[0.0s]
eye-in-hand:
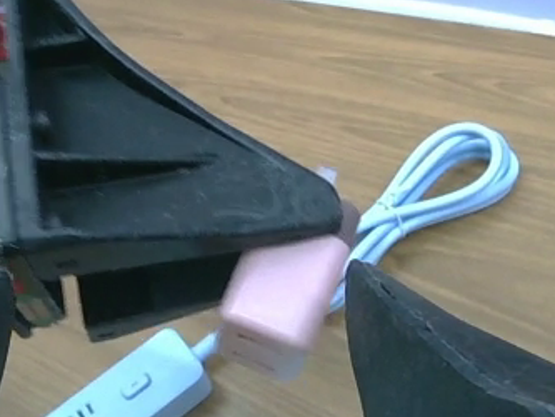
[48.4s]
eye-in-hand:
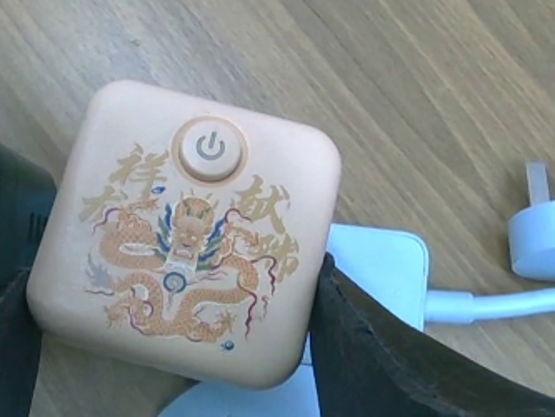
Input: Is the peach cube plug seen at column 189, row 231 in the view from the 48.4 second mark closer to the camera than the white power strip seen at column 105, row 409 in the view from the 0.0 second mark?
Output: yes
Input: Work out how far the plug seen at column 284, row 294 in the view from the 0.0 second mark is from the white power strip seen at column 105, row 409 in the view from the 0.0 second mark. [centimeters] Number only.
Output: 25
